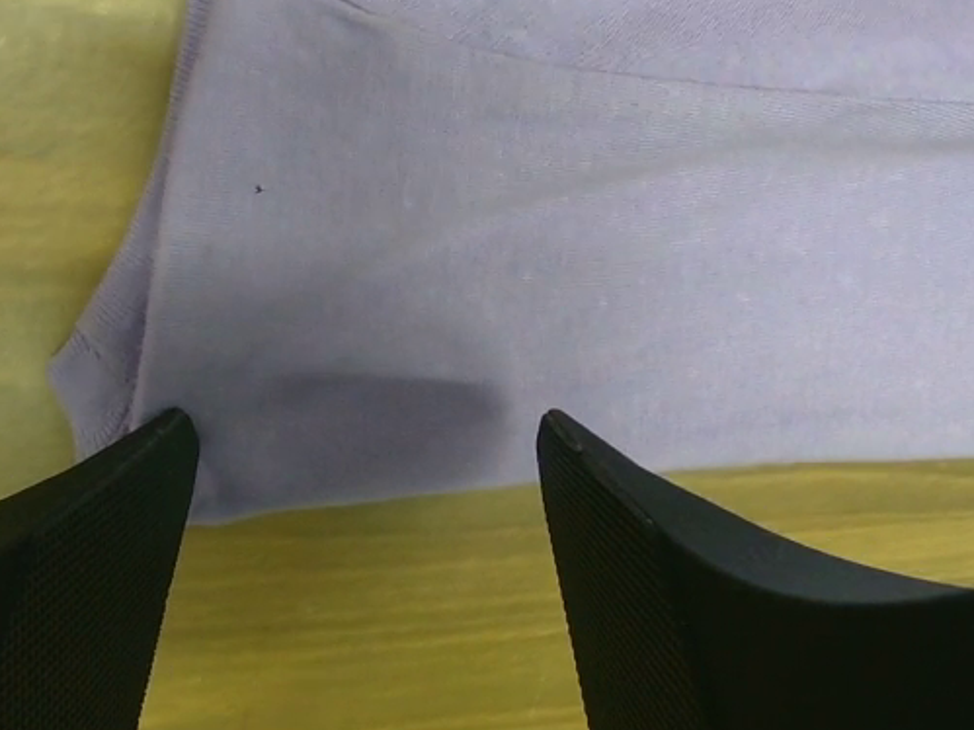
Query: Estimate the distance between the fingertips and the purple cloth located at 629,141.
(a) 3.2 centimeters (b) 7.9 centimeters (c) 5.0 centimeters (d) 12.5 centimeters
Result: (b) 7.9 centimeters
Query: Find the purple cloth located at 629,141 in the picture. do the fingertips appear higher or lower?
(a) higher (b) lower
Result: (b) lower
